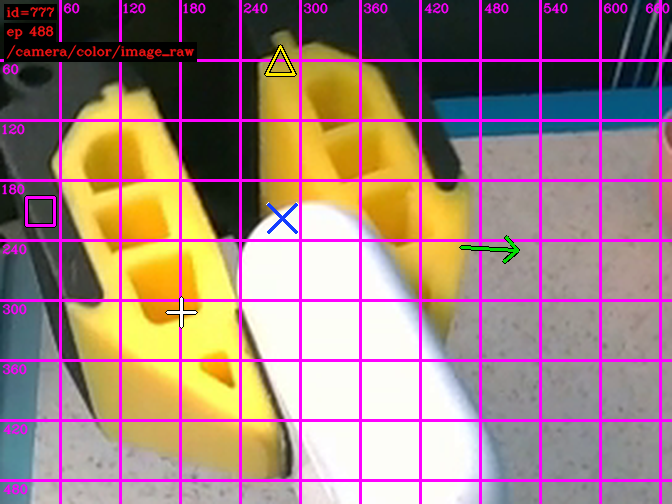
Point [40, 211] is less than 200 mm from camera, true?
Yes
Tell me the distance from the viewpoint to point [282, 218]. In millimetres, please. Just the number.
142
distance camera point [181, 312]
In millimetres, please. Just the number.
152
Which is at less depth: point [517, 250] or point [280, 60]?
point [280, 60]
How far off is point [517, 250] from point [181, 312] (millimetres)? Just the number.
551
